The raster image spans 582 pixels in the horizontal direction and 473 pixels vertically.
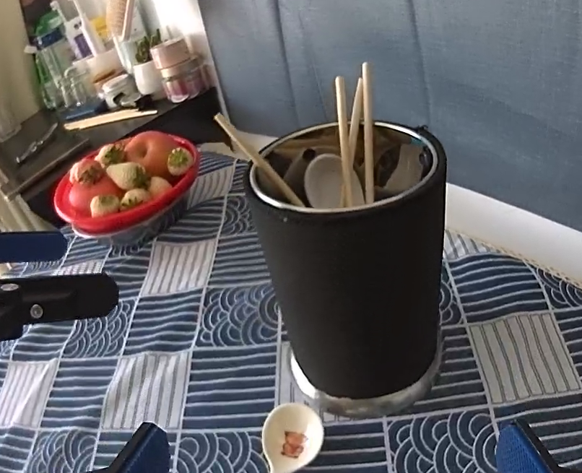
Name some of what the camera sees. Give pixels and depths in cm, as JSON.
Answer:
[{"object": "patterned tabletop", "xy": [545, 346], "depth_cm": 29.0}]

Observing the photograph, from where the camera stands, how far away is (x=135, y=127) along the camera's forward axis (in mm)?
651

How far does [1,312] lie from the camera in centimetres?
12.8

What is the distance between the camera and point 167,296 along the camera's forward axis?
0.421 metres

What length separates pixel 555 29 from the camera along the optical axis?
0.284 meters

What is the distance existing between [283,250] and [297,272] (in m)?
0.014

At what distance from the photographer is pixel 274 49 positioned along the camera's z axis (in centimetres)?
55.4

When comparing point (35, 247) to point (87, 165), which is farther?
point (87, 165)

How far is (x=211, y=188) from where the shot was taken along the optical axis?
56.6 centimetres

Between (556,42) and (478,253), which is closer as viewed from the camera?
(556,42)

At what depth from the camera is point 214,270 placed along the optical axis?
437 mm

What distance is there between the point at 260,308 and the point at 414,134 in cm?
20.6

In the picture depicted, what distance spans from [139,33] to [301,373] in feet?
2.283

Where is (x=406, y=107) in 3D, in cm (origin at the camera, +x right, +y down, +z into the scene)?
(12.1, -14.2, 45.3)

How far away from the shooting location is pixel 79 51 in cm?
86.3

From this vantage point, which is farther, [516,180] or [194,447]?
[516,180]

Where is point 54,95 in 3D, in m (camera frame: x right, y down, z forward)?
(-0.583, -0.366, 0.953)

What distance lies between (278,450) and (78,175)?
365 millimetres
